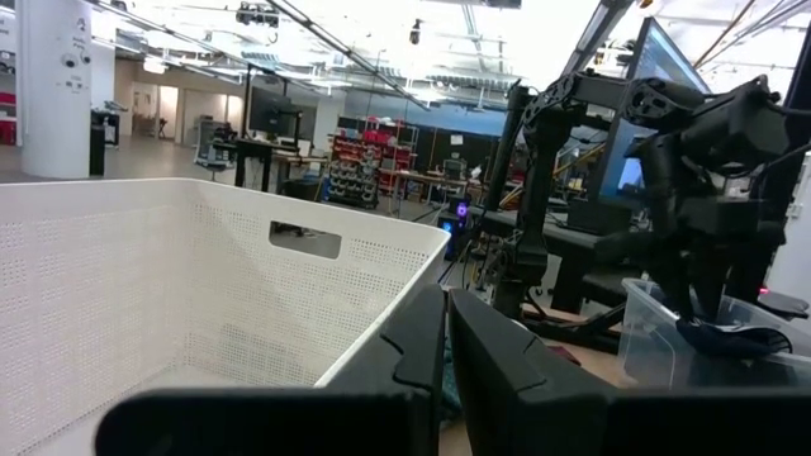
Q: Distance, please: fingertips to the white perforated basket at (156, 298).
A: 0.393 m.
